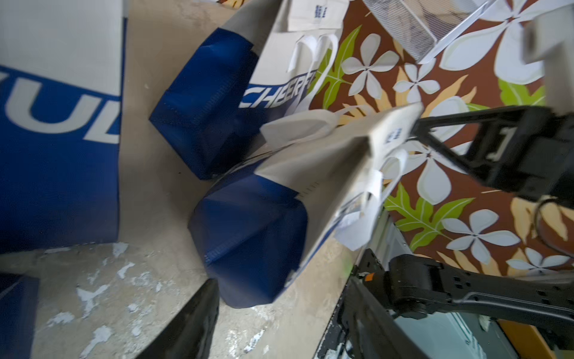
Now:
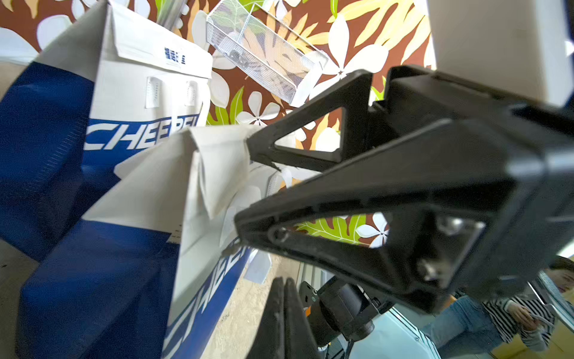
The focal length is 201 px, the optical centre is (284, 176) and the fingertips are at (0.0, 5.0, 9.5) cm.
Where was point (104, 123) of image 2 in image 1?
[257, 87]
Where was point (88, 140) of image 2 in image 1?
[243, 100]
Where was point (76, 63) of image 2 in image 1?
[245, 26]
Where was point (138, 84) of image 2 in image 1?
[289, 51]
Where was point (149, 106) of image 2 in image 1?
[289, 69]
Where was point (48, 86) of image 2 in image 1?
[221, 46]
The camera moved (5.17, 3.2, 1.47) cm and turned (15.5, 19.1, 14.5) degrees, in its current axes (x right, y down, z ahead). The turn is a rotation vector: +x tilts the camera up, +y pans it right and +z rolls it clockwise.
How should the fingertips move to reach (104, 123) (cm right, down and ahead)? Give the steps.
In image 1: (257, 87)
Lens distortion: small
Corrected for the turn = (257, 87) rotated by (-15.5, -19.1, -14.5) degrees = (172, 158)
Shift in x = 172 - 104 = 68 px
Pixels from centre = 172 - 284 = -112 px
Depth = (focal length * move right - pixels from centre * move ahead) / shift = (201 * 5.17 - (-112) * 1.47) / 68 = (1039.17 - (-164.64)) / 68 = 1203.81 / 68 = 17.7 cm
Right of the camera ≈ -15.9 cm
Down from the camera ≈ -4.3 cm
Offset = (right, down, depth) - fingertips = (-15.9, -4.3, 17.7) - (0.0, 5.0, 9.5) = (-15.9, -9.3, 8.2) cm
Would closing now pinch that exact spot? no
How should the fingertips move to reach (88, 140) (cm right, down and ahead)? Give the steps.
In image 1: (243, 100)
Lens distortion: small
Corrected for the turn = (243, 100) rotated by (-15.5, -19.1, -14.5) degrees = (157, 174)
Shift in x = 157 - 88 = 69 px
Pixels from centre = 157 - 284 = -127 px
Depth = (focal length * move right - pixels from centre * move ahead) / shift = (201 * 5.17 - (-127) * 1.47) / 69 = (1039.17 - (-186.69)) / 69 = 1225.86 / 69 = 17.8 cm
Right of the camera ≈ -17.4 cm
Down from the camera ≈ -3.0 cm
Offset = (right, down, depth) - fingertips = (-17.4, -3.0, 17.8) - (0.0, 5.0, 9.5) = (-17.4, -8.0, 8.3) cm
Would closing now pinch that exact spot? no
